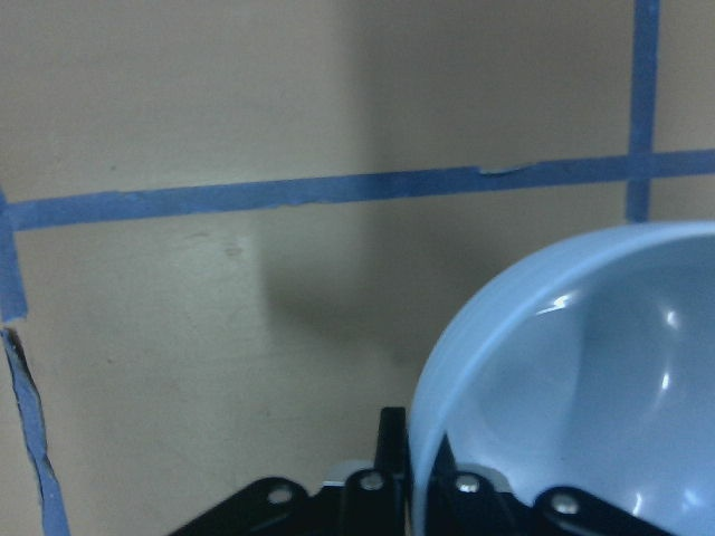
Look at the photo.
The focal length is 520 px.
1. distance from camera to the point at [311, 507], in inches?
4.2
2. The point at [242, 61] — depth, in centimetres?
19.1
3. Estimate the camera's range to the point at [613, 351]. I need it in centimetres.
18.7
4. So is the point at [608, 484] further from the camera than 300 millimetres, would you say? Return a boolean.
false
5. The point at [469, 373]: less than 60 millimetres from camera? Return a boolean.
false
